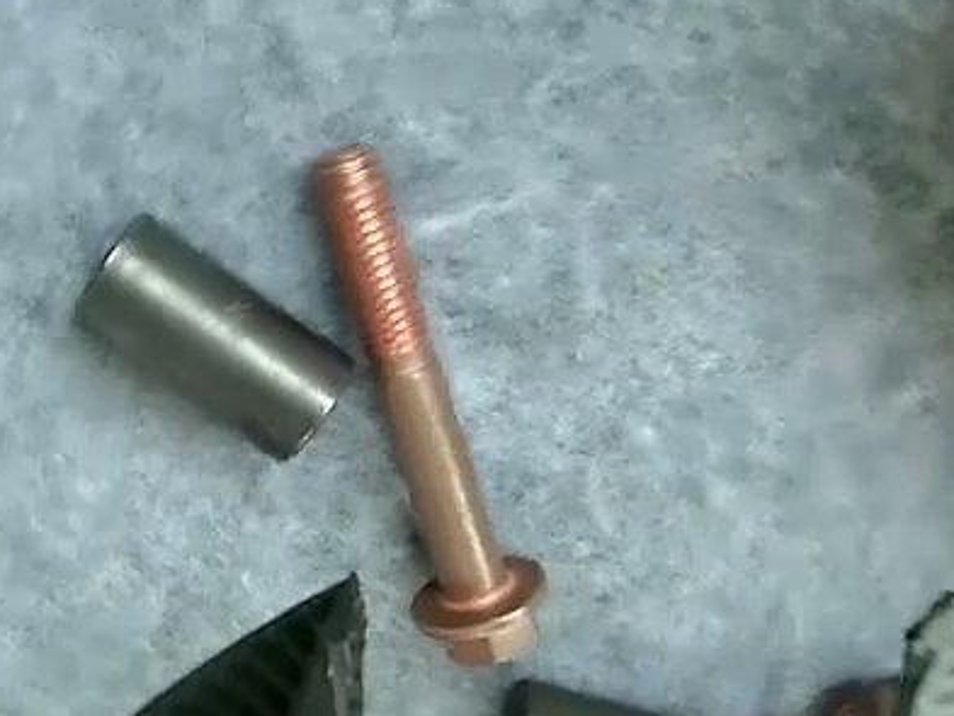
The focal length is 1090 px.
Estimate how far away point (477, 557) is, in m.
0.159
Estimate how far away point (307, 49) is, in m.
0.139
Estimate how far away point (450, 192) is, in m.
0.146
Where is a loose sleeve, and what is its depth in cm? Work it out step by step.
Pixel: (207, 336)
Edge pixels: (102, 262), (325, 418)
Span in the image = √((325 − 102)² + (418 − 262)²) = 272 px
Real span ≈ 3.4 cm
Distance = focal length × real span / span in the image = 1090 × 3.4 / 272 = 13.6 cm
